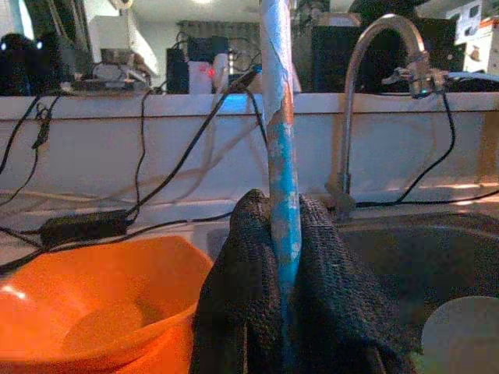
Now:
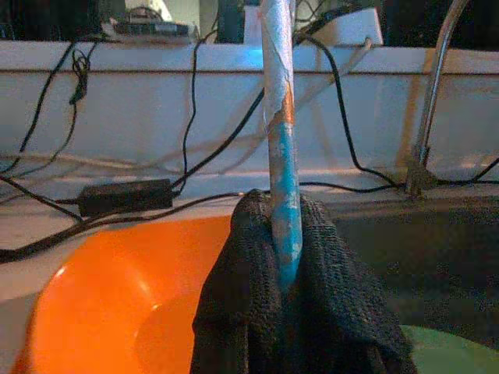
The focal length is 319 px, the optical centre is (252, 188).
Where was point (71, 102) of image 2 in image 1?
[33, 146]
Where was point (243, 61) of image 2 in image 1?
[188, 107]
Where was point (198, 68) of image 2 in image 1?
[147, 114]
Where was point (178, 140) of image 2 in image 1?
[132, 175]
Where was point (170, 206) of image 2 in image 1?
[124, 233]
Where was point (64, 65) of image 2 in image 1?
[30, 115]
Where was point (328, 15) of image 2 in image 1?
[257, 68]
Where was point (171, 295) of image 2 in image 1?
[105, 304]
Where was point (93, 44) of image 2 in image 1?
[55, 98]
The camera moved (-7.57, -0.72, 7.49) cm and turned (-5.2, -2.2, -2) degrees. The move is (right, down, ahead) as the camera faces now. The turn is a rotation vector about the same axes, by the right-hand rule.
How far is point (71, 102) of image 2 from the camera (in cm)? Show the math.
Same point in image 1: (33, 146)
Lens distortion: small
Without the rotation = (33, 146) rotated by (5.2, 2.2, 2) degrees = (49, 110)
Parallax in x = 49 − 71 = -22 px
Pixels from centre = 49 − 252 = -203 px
Depth = (focal length × move right − pixels from centre × move ahead) / parallax = (319 × (-7.57) − (-203) × 7.49) / (-22) = (-2414.83 − (-1520.47)) / (-22) = -894.36 / (-22) = 40.7 cm
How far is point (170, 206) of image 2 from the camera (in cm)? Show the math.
Same point in image 1: (124, 233)
Lens distortion: small
Without the rotation = (124, 233) rotated by (5.2, 2.2, 2) degrees = (138, 199)
Parallax in x = 138 − 170 = -32 px
Pixels from centre = 138 − 252 = -114 px
Depth = (focal length × move right − pixels from centre × move ahead) / parallax = (319 × (-7.57) − (-114) × 7.49) / (-32) = (-2414.83 − (-853.86)) / (-32) = -1560.97 / (-32) = 48.8 cm
